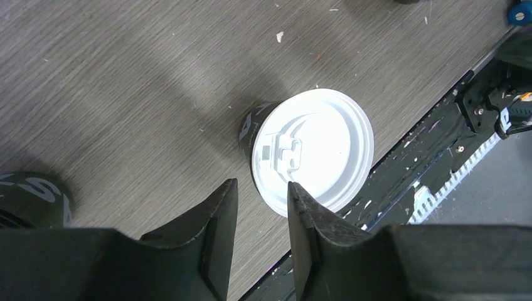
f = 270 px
What's the distance from the claw tips to the lid?
Answer: 2.1 inches.
